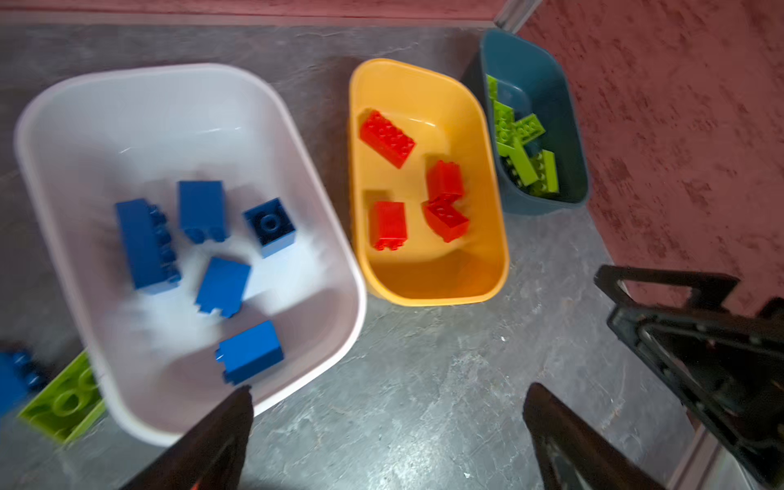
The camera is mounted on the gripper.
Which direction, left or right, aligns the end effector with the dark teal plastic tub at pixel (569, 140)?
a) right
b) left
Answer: a
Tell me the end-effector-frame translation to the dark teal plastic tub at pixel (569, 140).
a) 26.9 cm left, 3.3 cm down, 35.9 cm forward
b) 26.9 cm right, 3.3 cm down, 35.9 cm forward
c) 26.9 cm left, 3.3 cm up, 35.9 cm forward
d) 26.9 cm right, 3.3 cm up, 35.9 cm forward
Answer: d
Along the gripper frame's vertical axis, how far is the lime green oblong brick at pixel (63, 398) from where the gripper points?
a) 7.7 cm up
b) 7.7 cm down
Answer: b
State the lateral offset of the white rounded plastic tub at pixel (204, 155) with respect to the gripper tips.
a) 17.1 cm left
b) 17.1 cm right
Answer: a
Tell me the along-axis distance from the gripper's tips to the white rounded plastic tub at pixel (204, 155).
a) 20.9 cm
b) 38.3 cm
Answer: a
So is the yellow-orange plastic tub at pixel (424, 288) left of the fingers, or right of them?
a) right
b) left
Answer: a
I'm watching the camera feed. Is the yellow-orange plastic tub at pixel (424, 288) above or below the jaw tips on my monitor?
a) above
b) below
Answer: a
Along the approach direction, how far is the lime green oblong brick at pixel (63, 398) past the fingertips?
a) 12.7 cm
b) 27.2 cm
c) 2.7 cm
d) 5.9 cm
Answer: d
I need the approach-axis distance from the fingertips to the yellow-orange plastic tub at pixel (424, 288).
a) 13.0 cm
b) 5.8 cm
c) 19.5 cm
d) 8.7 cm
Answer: c
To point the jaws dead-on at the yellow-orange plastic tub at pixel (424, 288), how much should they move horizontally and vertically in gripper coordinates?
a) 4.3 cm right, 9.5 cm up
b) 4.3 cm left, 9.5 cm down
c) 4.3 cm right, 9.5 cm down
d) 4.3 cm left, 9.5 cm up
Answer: c
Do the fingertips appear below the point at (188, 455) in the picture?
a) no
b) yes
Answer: a
